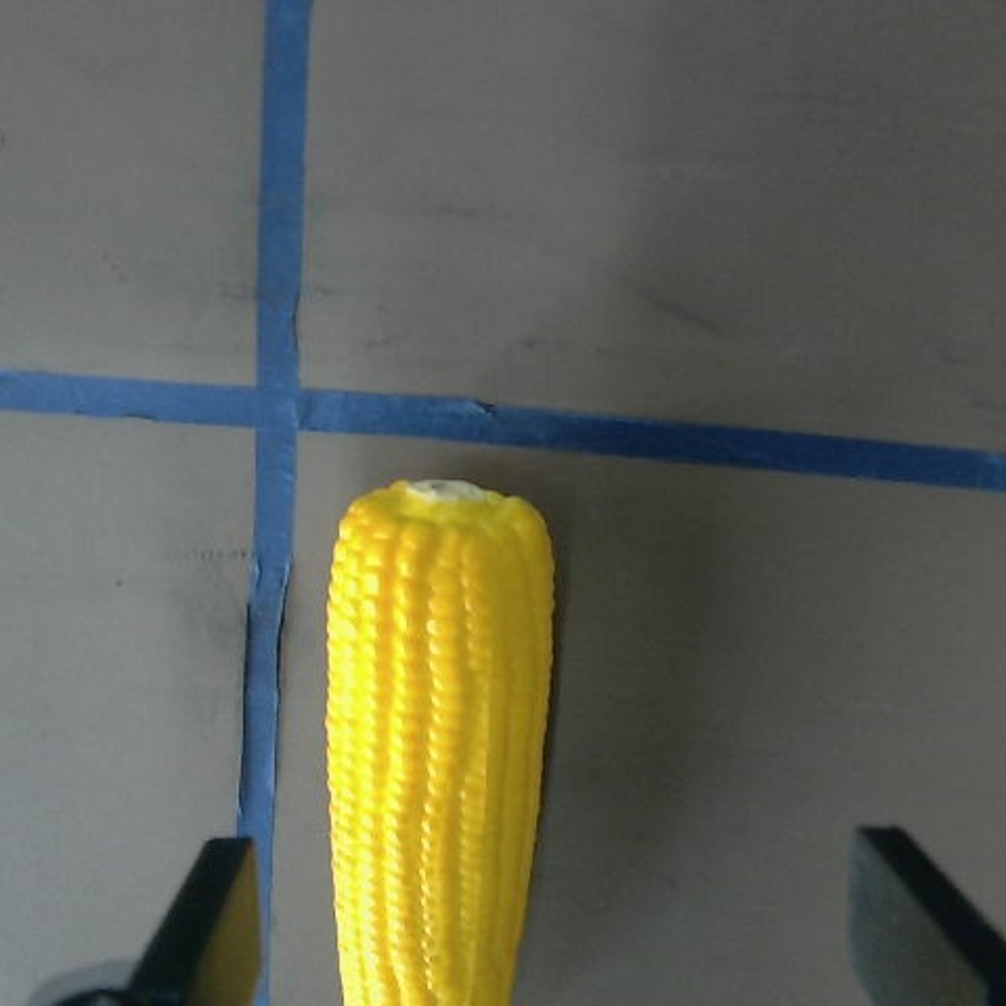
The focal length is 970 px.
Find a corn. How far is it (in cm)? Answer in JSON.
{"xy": [439, 617], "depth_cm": 20.4}
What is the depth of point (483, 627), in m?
0.205
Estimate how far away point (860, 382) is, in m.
0.232
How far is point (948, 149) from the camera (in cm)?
22.0
